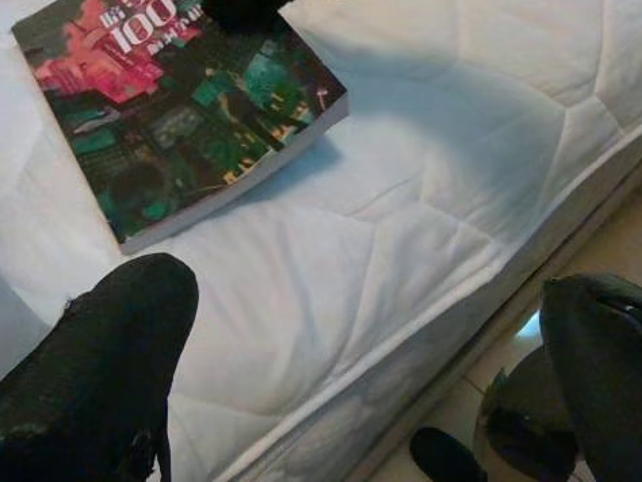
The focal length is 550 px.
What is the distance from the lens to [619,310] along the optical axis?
0.268 ft

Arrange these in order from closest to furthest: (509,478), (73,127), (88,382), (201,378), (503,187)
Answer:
(88,382) → (201,378) → (73,127) → (503,187) → (509,478)

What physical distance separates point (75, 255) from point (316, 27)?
22.2cm

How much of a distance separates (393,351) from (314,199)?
10.6 centimetres

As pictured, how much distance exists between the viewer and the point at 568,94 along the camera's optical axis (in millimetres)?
405

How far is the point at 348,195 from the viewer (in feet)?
1.075

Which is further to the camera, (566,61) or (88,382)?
(566,61)

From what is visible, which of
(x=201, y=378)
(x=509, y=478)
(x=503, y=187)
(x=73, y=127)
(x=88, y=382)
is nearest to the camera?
(x=88, y=382)

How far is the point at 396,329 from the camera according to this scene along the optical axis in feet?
1.114

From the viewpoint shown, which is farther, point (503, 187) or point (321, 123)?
point (503, 187)

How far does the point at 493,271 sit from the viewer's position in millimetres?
373

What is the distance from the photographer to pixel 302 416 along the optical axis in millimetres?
311

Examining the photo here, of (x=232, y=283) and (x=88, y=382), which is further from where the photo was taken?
(x=232, y=283)

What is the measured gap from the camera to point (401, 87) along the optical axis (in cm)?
36.5

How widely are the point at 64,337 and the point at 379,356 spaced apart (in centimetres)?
28.0

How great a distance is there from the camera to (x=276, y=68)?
11.74 inches

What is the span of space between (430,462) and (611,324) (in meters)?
0.769

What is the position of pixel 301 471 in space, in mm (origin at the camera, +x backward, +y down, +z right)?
(-359, 150, -13)

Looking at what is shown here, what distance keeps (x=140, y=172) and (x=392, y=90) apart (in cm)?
16.8

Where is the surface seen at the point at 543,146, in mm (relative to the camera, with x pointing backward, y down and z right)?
(-391, -66, 156)

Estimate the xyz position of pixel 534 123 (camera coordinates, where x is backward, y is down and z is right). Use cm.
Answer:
(-38.8, -8.1, 14.8)

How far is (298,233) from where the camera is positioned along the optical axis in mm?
313
